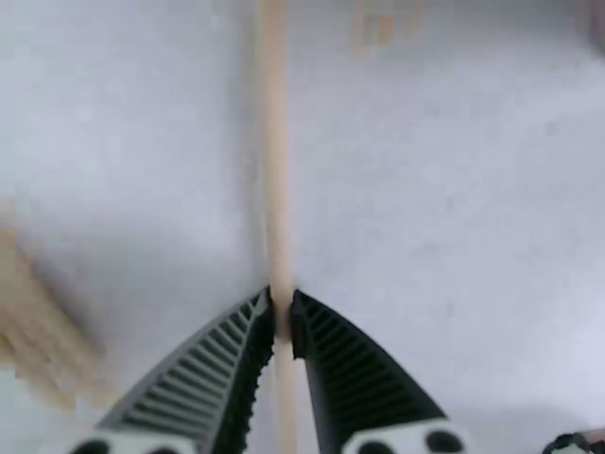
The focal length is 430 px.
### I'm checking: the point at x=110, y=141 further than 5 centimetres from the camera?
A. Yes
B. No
A. Yes

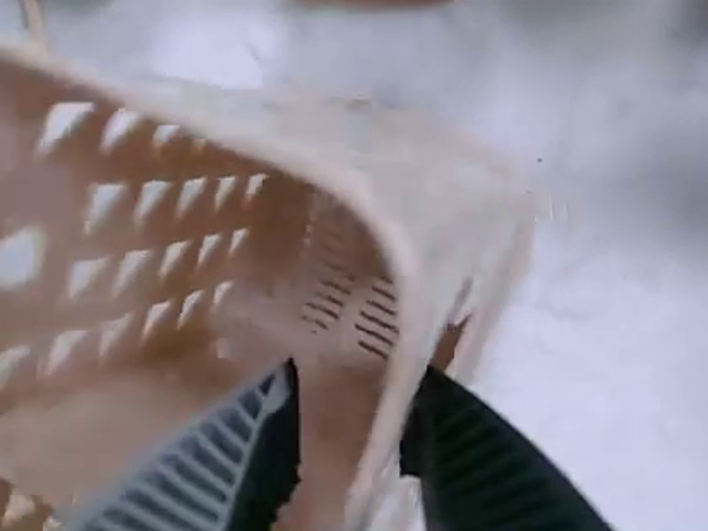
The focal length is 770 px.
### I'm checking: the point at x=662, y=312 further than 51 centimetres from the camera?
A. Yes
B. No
B. No

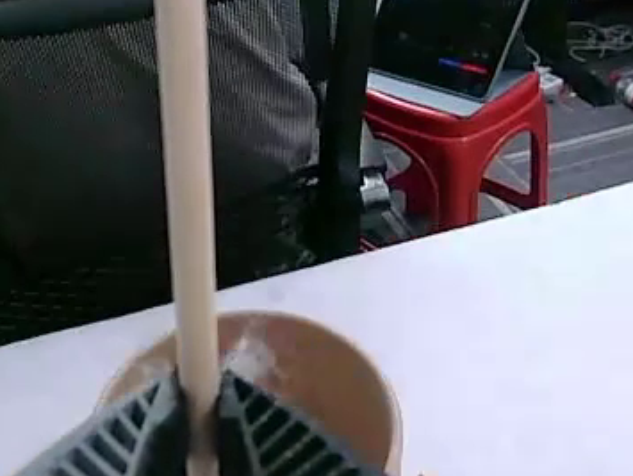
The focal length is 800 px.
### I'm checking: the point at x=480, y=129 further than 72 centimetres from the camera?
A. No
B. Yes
B. Yes

